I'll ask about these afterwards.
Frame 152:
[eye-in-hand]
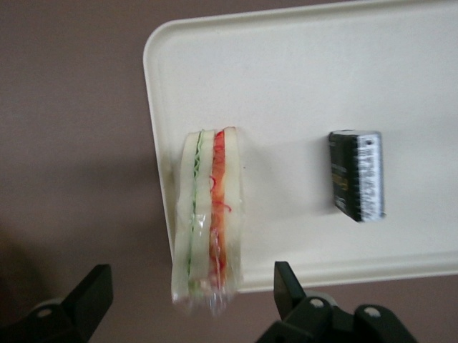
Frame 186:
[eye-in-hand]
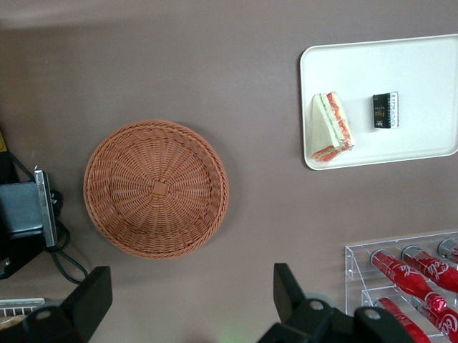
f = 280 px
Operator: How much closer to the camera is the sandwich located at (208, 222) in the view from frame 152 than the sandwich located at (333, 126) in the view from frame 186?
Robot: 13.2 inches
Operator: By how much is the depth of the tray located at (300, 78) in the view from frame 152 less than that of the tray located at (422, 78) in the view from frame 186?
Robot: 14.0 inches
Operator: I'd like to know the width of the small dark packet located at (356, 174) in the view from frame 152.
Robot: approx. 1.8 inches
